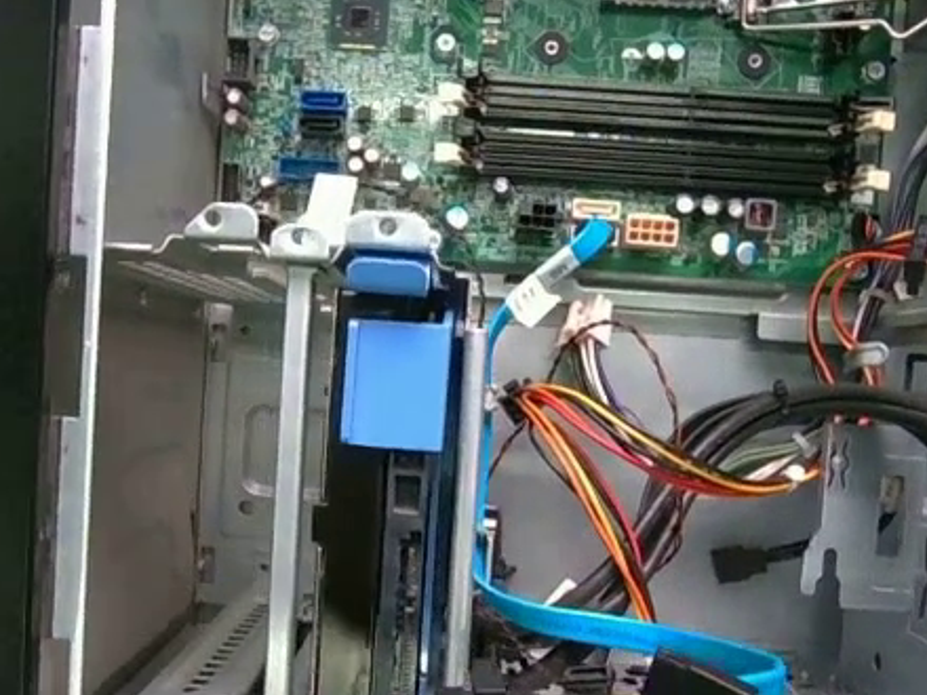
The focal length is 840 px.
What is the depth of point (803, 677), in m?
0.320
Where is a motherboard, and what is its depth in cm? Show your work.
Pixel: (525, 64)
Opposite edges: (222, 88), (890, 88)
Size in pixels = 890 − 222 = 668 px
Real size ≈ 24.5 cm
Depth = focal length × real size / size in pixels = 840 × 24.5 / 668 = 30.8 cm
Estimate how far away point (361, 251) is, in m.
0.172
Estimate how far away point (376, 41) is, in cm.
30.6
